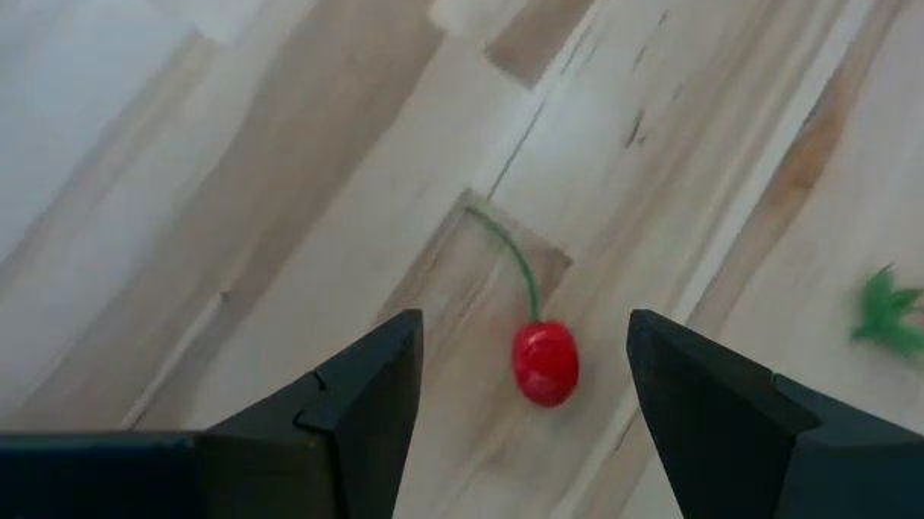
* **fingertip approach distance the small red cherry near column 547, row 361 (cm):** 3.3
